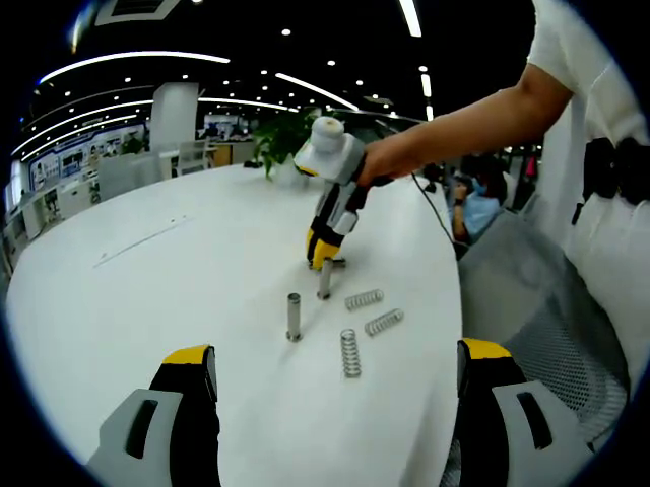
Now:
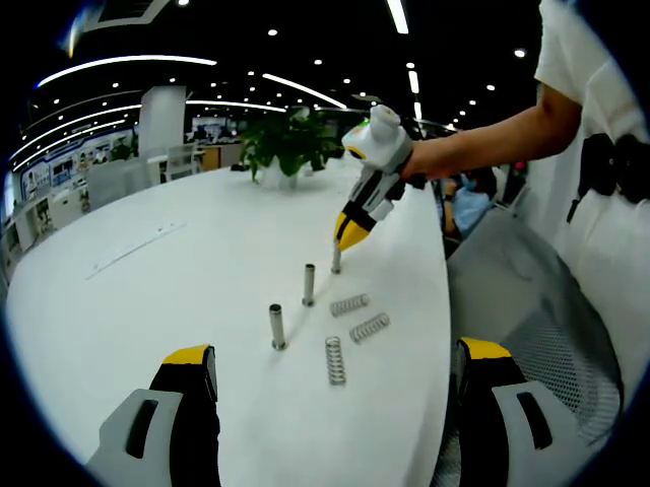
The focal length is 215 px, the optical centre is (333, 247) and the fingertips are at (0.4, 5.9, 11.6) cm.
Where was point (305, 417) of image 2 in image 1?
[317, 409]
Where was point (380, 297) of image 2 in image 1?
[394, 293]
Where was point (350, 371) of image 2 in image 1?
[365, 364]
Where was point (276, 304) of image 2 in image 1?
[295, 293]
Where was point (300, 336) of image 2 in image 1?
[314, 328]
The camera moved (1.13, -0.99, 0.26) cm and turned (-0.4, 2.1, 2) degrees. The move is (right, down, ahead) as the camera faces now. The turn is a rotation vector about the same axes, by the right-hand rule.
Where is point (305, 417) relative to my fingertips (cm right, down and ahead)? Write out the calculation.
Same point in image 1: (317, 409)
Lens distortion: too large to triangulate
Depth by eye ≈ 14.4 cm
Right of the camera ≈ -2.4 cm
Down from the camera ≈ 15.0 cm
From the fingertips = (right, down, depth) - fingertips = (-2.4, 15.0, 14.4) - (0.4, 5.9, 11.6) = (-2.8, 9.1, 2.8) cm
Is that point where the fingertips would close? no
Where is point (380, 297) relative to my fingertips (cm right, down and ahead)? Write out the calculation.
Same point in image 1: (394, 293)
Lens distortion: small
Corrected for the turn = (394, 293) rotated by (0.4, -2.1, -2) degrees = (387, 289)
Parallax in y = 289 - 297 = -8 px, too small to triangulate
Depth by eye ≈ 30.2 cm
Right of the camera ≈ 6.9 cm
Down from the camera ≈ 7.4 cm
From the fingertips = (right, down, depth) - fingertips = (6.9, 7.4, 30.2) - (0.4, 5.9, 11.6) = (6.5, 1.5, 18.6) cm
Is that point where the fingertips would close? no
